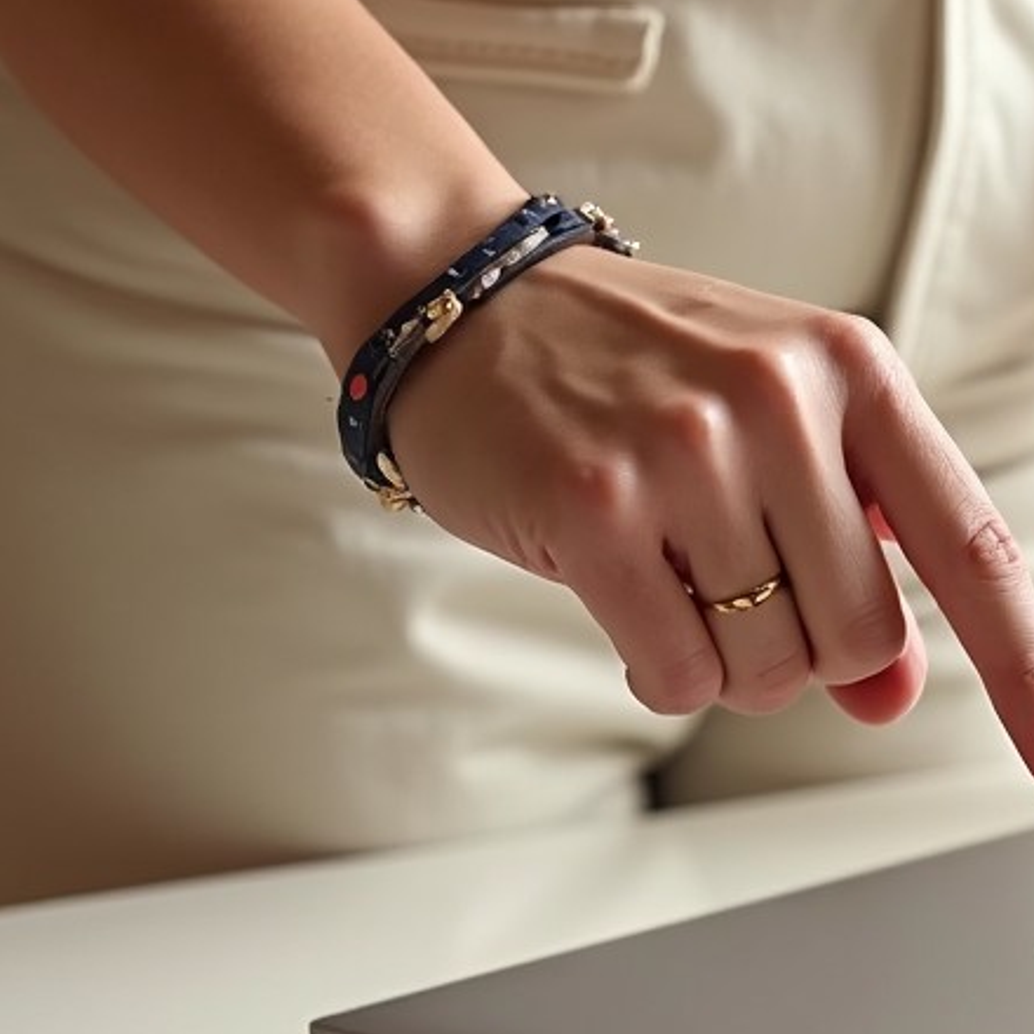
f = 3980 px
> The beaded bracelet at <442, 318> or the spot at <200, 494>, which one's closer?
the beaded bracelet at <442, 318>
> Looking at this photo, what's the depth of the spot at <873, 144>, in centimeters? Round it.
119 cm
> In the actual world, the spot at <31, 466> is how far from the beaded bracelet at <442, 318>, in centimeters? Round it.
35 cm
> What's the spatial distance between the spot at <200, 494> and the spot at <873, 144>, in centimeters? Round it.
22 cm
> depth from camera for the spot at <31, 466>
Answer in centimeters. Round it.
116 cm
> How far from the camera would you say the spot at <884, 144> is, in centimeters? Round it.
119 cm
